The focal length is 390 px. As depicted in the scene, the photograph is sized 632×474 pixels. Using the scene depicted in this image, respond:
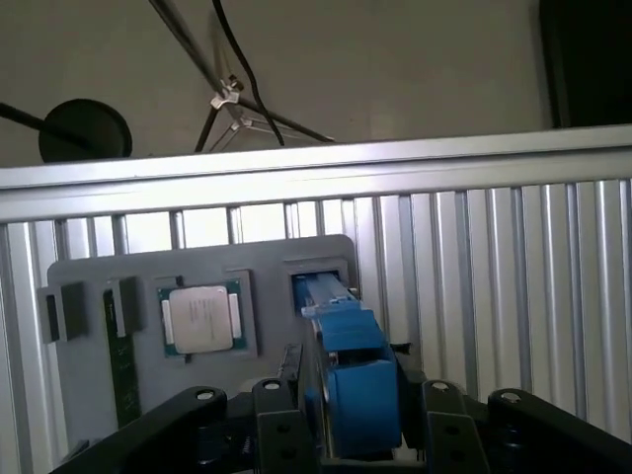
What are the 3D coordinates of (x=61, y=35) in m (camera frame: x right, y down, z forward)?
(-0.700, -0.574, 1.068)

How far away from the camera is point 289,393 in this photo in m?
0.107

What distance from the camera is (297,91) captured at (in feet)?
3.541

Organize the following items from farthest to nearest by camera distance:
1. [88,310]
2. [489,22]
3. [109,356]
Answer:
[489,22] → [88,310] → [109,356]

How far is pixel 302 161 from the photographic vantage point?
0.891 ft

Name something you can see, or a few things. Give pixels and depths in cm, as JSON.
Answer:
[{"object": "thin green strip", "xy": [123, 365], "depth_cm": 24.8}, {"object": "disk", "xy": [346, 326], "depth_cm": 12.5}]

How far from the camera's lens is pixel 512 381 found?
0.906 ft

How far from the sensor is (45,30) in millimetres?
1067

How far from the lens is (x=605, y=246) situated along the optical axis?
0.916 ft

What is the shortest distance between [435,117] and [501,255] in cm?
91.6

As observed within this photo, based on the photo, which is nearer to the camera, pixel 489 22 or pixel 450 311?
pixel 450 311

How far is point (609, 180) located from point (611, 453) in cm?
26.4

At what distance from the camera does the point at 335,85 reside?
108.3 cm

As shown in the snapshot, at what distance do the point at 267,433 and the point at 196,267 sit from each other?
0.623 feet

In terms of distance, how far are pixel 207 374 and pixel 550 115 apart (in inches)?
47.47

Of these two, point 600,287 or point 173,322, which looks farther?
point 600,287

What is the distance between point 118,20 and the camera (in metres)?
1.071

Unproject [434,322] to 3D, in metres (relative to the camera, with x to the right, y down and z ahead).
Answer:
(0.084, 0.056, 0.275)
